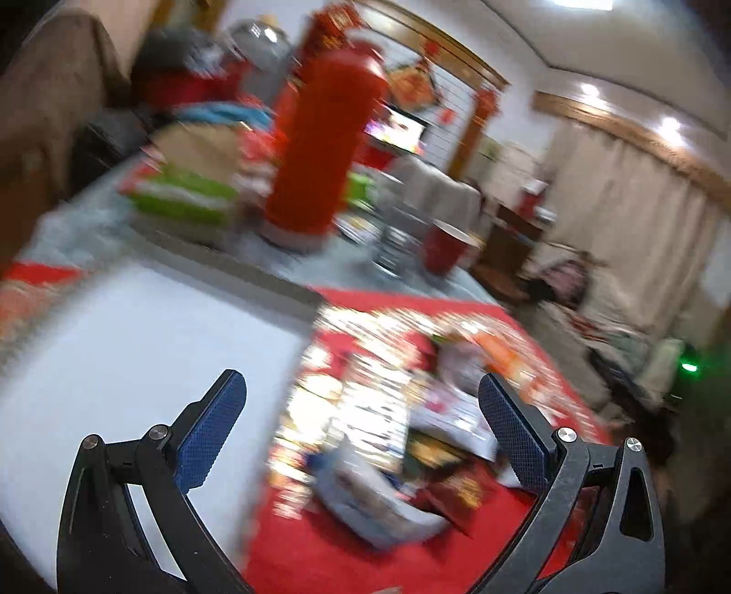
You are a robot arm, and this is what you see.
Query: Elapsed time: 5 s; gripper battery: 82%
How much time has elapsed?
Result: 5 s
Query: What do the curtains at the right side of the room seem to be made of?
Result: The curtains seem to be made of fabric.
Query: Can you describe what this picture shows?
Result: A two-fingered gripper hovers over a table with a white tray, a pile of wrapped packets on a red and gold mat, a tall orange-red cylindrical container and some cups, in a room with beige curtains and a lit screen in the background.
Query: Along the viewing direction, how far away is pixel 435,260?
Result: 523 mm
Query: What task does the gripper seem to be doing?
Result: It seems to be reaching toward a pile of small wrapped packets on the table, perhaps to pick one up and sort it.
